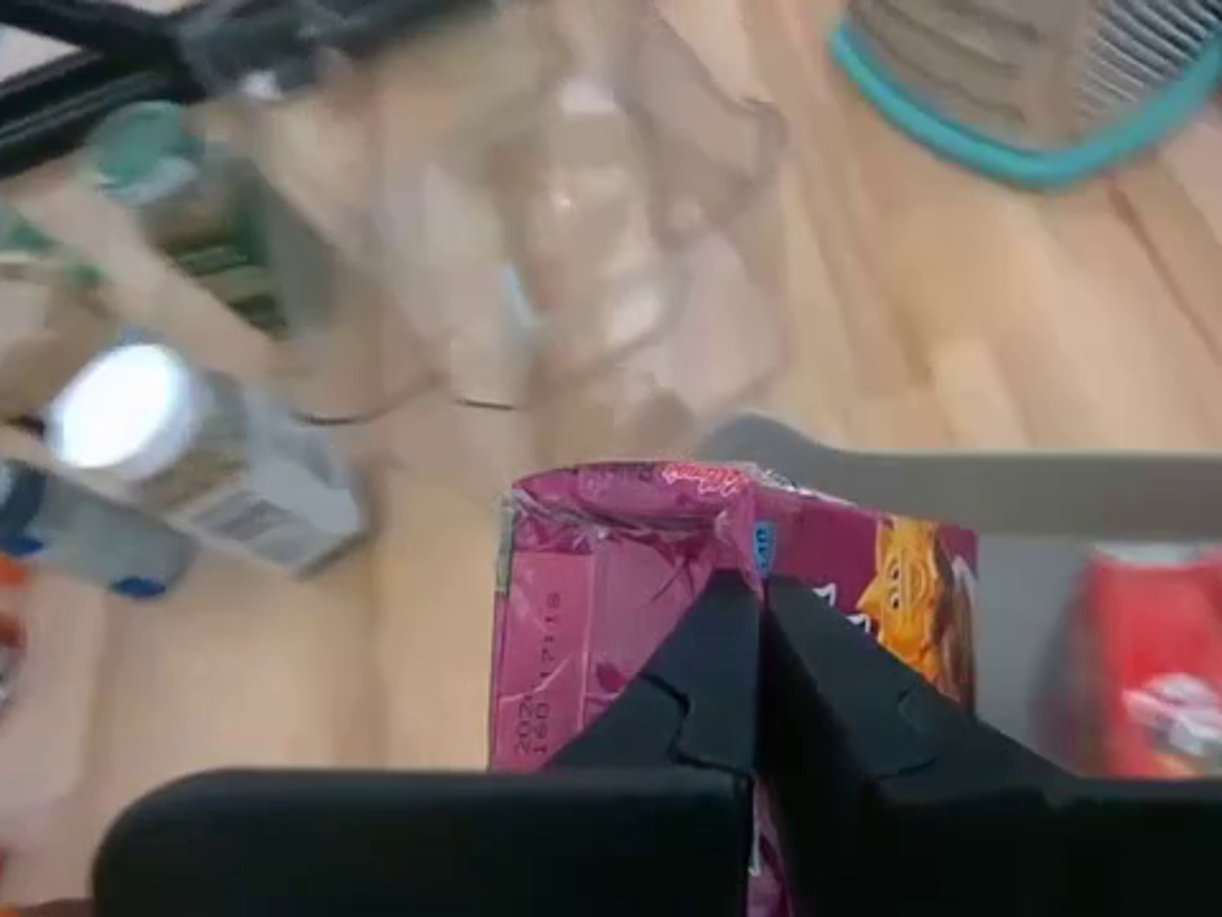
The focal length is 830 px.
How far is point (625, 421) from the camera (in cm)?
33.6
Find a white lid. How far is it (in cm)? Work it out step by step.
Pixel: (131, 406)
Edges: (77, 467), (182, 362)
Size in the image = √((182 - 77)² + (467 - 362)²) = 148 px
True size ≈ 4.4 cm
Distance = focal length · true size / size in the image = 830 · 4.4 / 148 = 24.7 cm
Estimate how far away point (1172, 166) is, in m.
0.321
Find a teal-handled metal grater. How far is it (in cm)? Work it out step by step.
Pixel: (1037, 87)
Edges: (864, 94), (1210, 94)
Size in the image = 1210 - 864 = 346 px
True size ≈ 13.6 cm
Distance = focal length · true size / size in the image = 830 · 13.6 / 346 = 32.6 cm
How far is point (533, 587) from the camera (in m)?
0.112
